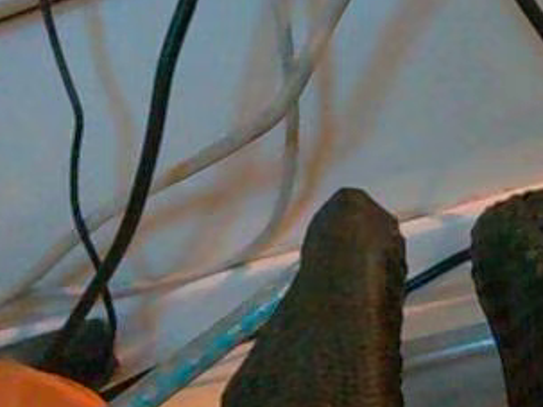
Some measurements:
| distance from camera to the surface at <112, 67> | 15 in. |
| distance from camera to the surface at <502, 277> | 3 in. |
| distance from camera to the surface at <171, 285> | 16 in. |
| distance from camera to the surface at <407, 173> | 14 in. |
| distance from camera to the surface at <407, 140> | 14 in. |
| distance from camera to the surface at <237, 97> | 14 in. |
